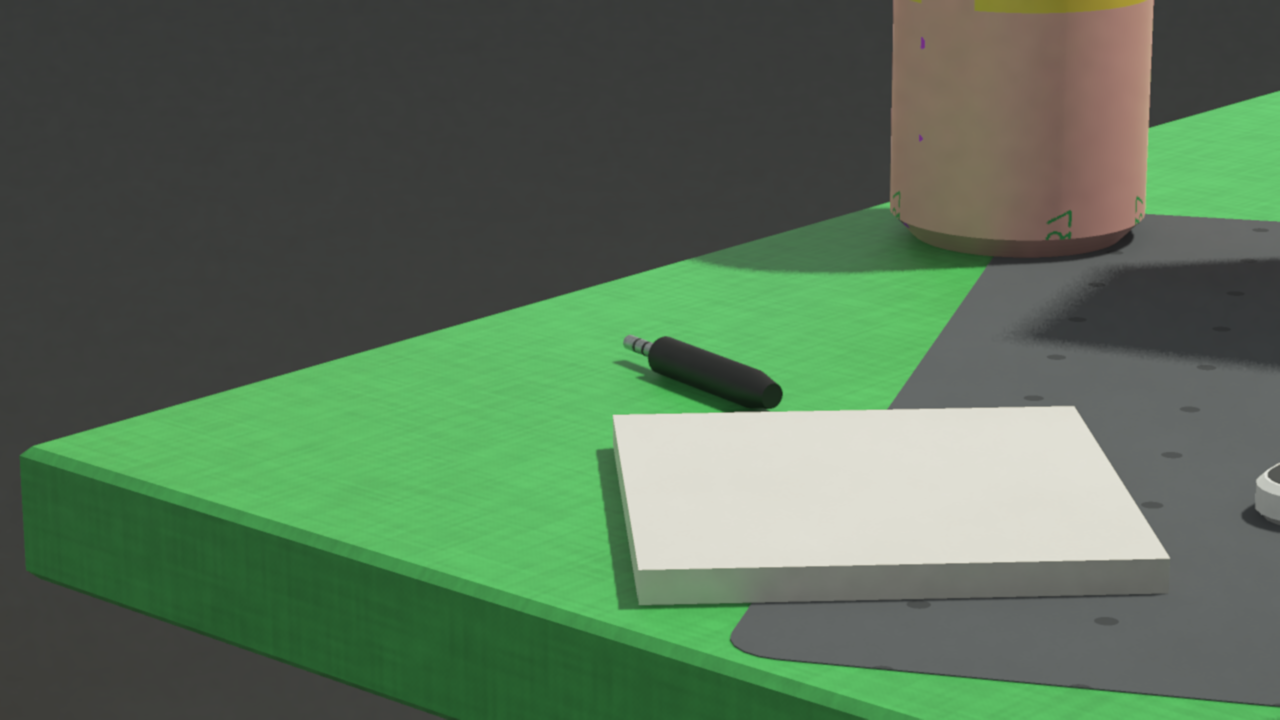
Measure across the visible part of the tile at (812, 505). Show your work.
Physical span ≈ 9.8 cm
Edge pixels: (624, 510), (1131, 498)
Apparent span = √((1131 − 624)² + (510 − 498)²) = 507 px
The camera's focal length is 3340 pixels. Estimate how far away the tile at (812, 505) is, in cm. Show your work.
Depth = focal length × physical span / apparent span = 3340 × 9.8 / 507 = 64.6 cm
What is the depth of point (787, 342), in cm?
78.1
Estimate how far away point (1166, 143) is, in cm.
99.3
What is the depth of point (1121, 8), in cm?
84.2
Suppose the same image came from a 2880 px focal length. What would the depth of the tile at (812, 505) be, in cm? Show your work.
Depth = focal length × physical span / apparent span = 2880 × 9.8 / 507 = 55.7 cm
